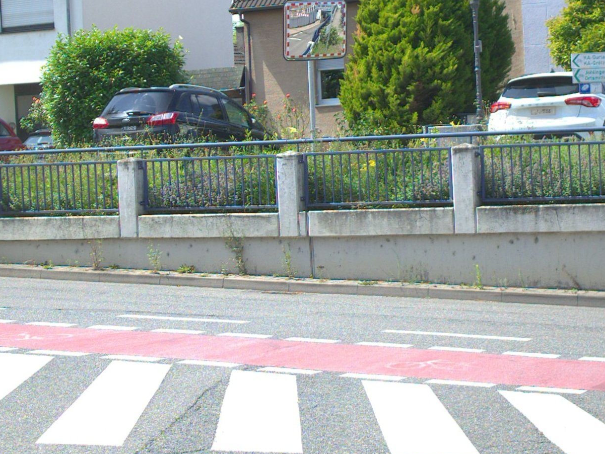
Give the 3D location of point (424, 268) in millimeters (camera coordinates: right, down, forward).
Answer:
(1659, 571, 23237)

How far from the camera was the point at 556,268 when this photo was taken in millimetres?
22570

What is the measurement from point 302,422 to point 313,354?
4219 mm

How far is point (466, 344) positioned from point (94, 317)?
13.5 feet

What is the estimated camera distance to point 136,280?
24.5 m

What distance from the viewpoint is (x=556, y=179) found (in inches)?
895

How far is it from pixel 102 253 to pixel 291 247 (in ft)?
10.2

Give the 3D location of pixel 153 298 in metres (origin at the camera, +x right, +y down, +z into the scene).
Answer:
(-1.87, 0.90, 21.27)

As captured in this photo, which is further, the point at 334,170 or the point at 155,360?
the point at 334,170

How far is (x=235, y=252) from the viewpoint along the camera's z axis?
2437cm

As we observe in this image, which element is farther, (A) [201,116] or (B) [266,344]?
(A) [201,116]

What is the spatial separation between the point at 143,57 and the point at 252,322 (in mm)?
22407

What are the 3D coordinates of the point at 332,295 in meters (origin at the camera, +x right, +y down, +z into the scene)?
(0.41, 0.91, 23.02)

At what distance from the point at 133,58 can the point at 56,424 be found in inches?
1179

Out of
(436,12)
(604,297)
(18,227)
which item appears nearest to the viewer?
(604,297)

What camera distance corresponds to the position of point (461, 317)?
19492 mm

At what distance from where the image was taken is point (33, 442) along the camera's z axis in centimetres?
956

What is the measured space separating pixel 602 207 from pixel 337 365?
8.84 meters

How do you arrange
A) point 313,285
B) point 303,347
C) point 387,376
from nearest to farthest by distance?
point 387,376 → point 303,347 → point 313,285

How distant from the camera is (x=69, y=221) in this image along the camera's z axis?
2538cm

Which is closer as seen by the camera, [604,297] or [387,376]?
[387,376]

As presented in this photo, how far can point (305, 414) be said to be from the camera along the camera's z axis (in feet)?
36.8

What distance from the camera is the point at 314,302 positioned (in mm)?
21472
